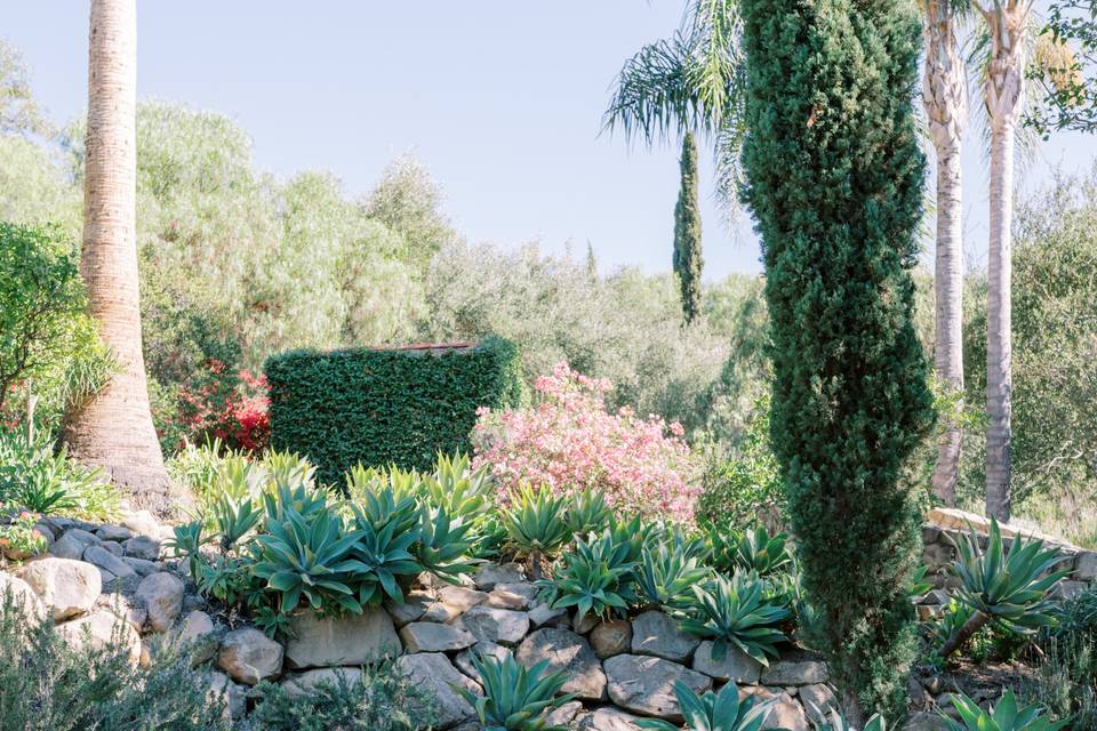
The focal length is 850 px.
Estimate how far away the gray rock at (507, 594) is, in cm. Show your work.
Edge pixels: (486, 596), (534, 596)
Real size ≈ 30.5 cm
Apparent size = 534 − 486 = 48 px
Depth = focal length × real size ÷ apparent size = 850 × 30.5 ÷ 48 = 540.1 cm
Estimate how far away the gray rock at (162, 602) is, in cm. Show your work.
Edge pixels: (159, 571), (159, 632)
Real size ≈ 34.6 cm
Apparent size = 632 − 571 = 61 px
Depth = focal length × real size ÷ apparent size = 850 × 34.6 ÷ 61 = 482.1 cm
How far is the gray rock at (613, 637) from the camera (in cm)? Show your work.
Edge pixels: (589, 639), (631, 639)
Real size ≈ 25.7 cm
Apparent size = 631 − 589 = 42 px
Depth = focal length × real size ÷ apparent size = 850 × 25.7 ÷ 42 = 520.1 cm
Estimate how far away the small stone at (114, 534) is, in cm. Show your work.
Edge pixels: (96, 531), (133, 535)
Real size ≈ 24.9 cm
Apparent size = √((133 − 96)² + (535 − 531)²) = 37 px
Depth = focal length × real size ÷ apparent size = 850 × 24.9 ÷ 37 = 572.0 cm
